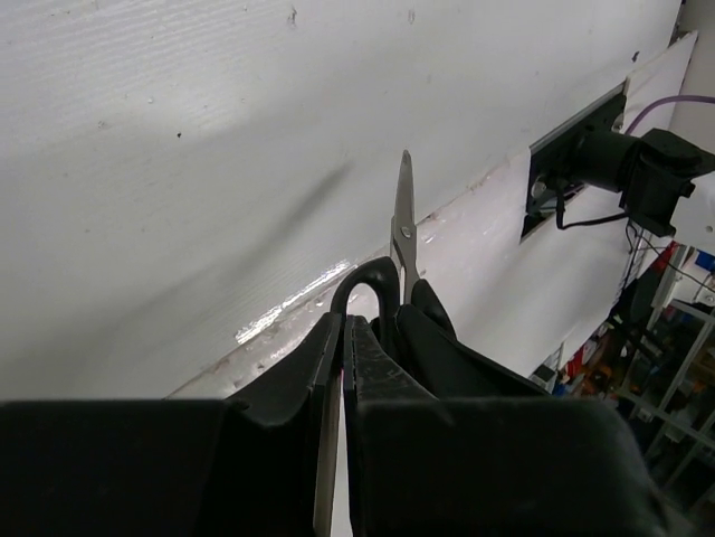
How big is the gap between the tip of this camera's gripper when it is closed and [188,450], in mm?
118

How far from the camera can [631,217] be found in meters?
0.46

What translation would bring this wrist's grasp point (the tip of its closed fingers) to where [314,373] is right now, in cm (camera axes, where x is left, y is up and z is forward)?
(0.4, -0.4, -5.8)

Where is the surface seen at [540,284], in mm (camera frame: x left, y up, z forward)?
(-261, -14, 634)

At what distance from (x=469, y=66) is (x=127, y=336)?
1.005 feet

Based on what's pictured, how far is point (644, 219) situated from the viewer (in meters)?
0.45

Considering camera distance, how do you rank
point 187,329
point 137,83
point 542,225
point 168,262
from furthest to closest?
point 542,225 > point 187,329 > point 168,262 > point 137,83

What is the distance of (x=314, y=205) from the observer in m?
0.30

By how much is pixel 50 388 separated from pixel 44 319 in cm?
4.4

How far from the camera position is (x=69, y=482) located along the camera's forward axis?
3.0cm

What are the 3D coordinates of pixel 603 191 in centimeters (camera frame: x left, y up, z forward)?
(-35.6, 12.1, 63.5)

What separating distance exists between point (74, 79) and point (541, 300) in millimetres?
639

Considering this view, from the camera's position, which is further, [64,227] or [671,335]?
[671,335]

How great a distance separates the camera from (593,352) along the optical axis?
129.64 inches

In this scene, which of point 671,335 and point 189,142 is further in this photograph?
point 671,335

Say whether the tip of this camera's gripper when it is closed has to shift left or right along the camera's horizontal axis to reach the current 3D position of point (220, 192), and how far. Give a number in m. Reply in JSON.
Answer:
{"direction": "left", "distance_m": 0.074}

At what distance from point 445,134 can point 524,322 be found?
402mm

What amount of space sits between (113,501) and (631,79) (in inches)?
26.18

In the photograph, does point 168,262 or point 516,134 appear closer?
point 168,262

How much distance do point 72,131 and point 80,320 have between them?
97 mm

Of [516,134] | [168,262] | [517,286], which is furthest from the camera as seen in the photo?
[517,286]

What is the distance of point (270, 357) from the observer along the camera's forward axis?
0.33m

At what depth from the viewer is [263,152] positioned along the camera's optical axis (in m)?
0.25

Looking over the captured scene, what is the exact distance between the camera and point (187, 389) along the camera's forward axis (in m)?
0.29

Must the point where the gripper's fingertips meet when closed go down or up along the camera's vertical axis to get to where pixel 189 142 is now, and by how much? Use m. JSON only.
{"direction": "up", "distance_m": 0.084}

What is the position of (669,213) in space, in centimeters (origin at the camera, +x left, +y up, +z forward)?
(-29.9, 6.0, 41.8)

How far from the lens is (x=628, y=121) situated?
0.58 meters
